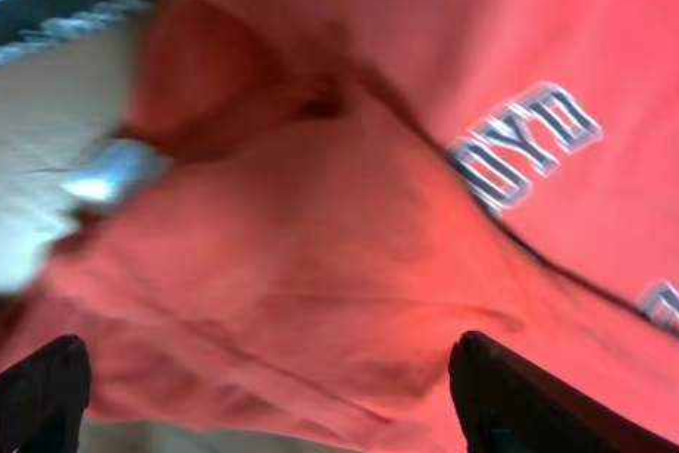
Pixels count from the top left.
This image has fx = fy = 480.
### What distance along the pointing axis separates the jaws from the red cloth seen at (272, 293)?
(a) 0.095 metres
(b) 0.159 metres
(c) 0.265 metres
a

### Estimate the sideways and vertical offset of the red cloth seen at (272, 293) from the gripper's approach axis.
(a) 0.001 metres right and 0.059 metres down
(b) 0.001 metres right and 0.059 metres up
a

